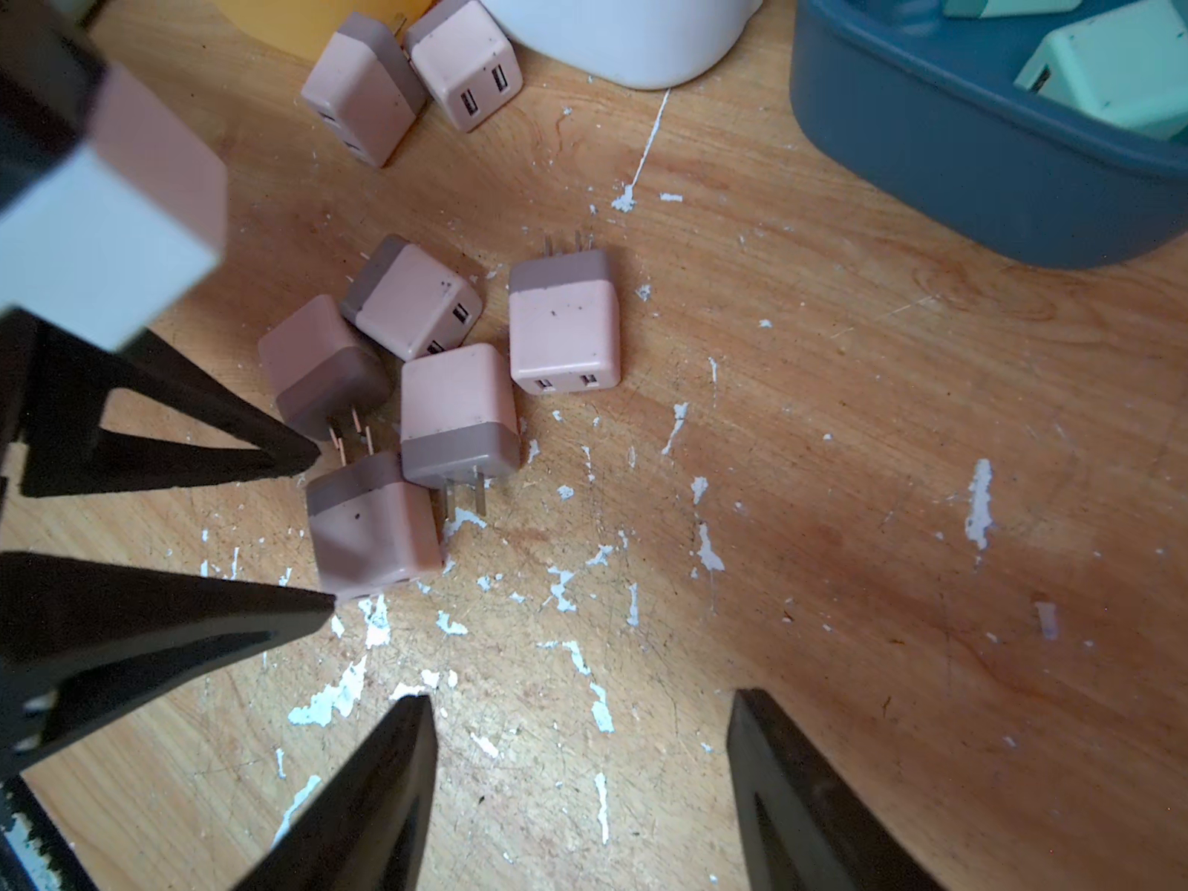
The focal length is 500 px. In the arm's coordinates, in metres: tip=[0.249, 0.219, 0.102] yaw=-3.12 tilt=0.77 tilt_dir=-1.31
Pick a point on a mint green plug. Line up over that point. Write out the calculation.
Mint green plug: pixel (1153, 66)
Where the gripper would land: (637, 659)
Offset right in the image ≈ 0.170 m
Offset up in the image ≈ 0.170 m
Image right, in the arm's axes = (cos(yaw), sin(yaw)) = (cos(-3.12), sin(-3.12)) = (-1.000, -0.022)
Image up, in the arm's axes = (-sin(yaw), cos(yaw)) = (0.022, -1.000)
Move = offset right × image right + offset up × image up = 0.170 × (-1.000, -0.022) + 0.170 × (0.022, -1.000) = (-0.166, -0.174) m
Goal = tip + move = (0.249, 0.219) + (-0.166, -0.174) = (0.083, 0.045) m
Length of the move = √((-0.166)² + (-0.174)²) = 0.240 m
Lined up before moving (within 0.02 m)? 0.240 ≥ 0.02, so no
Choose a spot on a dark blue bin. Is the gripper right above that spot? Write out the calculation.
Dark blue bin: pixel (1053, 187)
Where the gripper would land: (637, 659)
Offset right in the image ≈ 0.127 m
Offset up in the image ≈ 0.125 m
Image right, in the arm's axes = (cos(yaw), sin(yaw)) = (cos(-3.12), sin(-3.12)) = (-1.000, -0.022)
Image up, in the arm's axes = (-sin(yaw), cos(yaw)) = (0.022, -1.000)
Move = offset right × image right + offset up × image up = 0.127 × (-1.000, -0.022) + 0.125 × (0.022, -1.000) = (-0.124, -0.128) m
Goal = tip + move = (0.249, 0.219) + (-0.124, -0.128) = (0.125, 0.091) m
Length of the move = √((-0.124)² + (-0.128)²) = 0.178 m
Lined up (within 0.02 m)? 0.178 ≥ 0.02, so no
